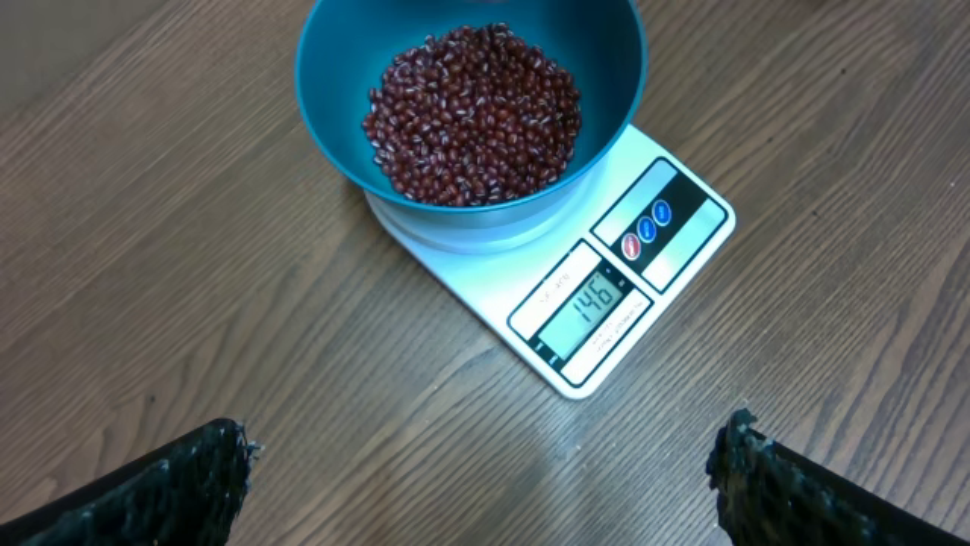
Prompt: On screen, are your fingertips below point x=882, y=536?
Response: No.

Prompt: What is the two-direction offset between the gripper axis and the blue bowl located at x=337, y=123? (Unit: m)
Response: 0.079m to the left and 0.030m up.

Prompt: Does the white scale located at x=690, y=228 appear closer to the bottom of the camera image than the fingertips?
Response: No.

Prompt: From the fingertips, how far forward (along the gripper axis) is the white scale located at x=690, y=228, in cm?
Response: 20.2cm.

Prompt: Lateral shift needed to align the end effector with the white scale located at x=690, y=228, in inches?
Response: 4.7in to the right.

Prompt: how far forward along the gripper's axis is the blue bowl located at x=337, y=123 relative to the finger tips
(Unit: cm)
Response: 19.7cm.

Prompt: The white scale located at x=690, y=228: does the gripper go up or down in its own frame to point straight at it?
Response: Down.

